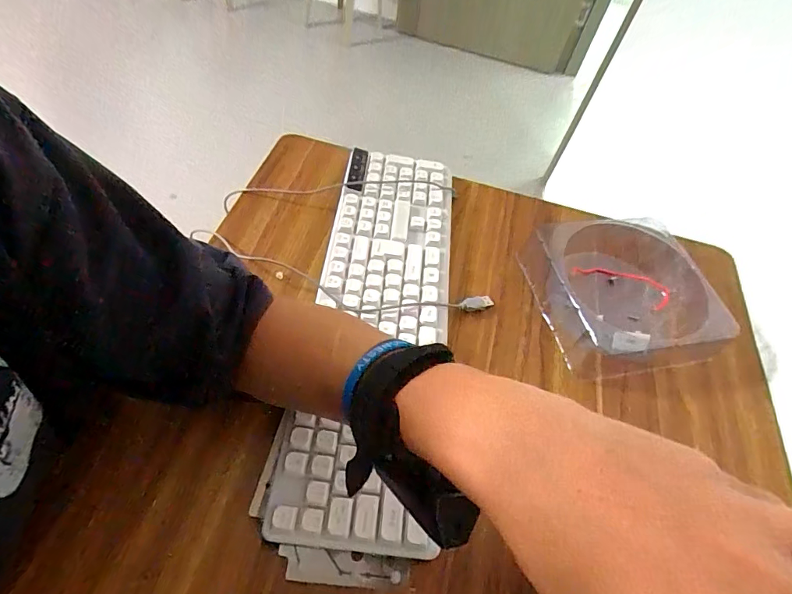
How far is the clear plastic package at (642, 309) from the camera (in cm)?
47.9
